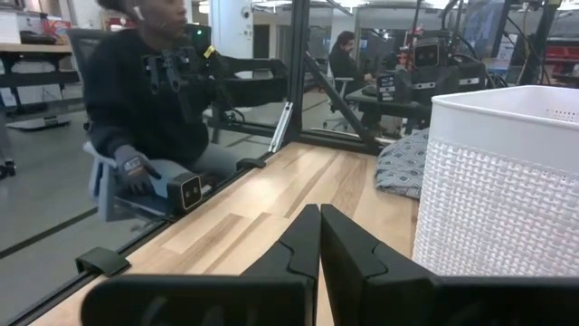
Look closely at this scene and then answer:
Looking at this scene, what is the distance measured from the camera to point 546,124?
15.9 cm

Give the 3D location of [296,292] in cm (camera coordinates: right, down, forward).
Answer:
(0.1, 1.5, 3.4)

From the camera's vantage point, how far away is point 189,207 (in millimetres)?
447

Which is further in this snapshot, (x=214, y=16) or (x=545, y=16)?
(x=214, y=16)

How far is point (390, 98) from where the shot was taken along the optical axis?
59.9 cm

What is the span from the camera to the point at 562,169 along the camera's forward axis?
0.520 feet

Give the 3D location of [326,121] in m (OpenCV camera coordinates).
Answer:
(0.099, -0.119, 0.822)

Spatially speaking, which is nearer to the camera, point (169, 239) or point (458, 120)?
point (458, 120)

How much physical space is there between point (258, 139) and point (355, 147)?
0.920 feet

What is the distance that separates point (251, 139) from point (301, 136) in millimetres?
146

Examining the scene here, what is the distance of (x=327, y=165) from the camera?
2.232 ft

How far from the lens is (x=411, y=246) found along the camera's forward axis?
399 millimetres

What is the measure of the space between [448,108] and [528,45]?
5.290 ft

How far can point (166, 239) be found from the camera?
387mm

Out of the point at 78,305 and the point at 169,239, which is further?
the point at 169,239

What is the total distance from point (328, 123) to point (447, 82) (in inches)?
13.54

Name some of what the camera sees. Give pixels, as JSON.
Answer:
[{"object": "seated person", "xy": [145, 108]}]

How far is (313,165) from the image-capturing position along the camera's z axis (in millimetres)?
676
